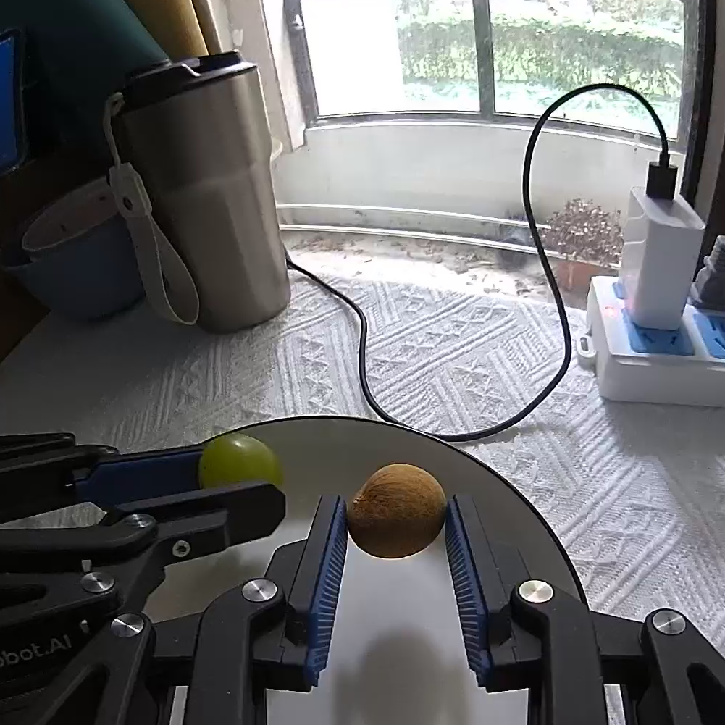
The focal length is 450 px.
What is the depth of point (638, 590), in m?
0.131
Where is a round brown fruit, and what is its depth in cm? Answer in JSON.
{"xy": [396, 518], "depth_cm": 11.2}
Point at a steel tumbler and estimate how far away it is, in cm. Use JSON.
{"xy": [208, 192], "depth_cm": 19.6}
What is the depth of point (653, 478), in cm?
16.2
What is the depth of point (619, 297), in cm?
20.6
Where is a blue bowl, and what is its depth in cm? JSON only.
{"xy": [72, 263], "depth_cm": 23.0}
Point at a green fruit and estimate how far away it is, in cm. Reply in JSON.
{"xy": [240, 460], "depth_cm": 14.2}
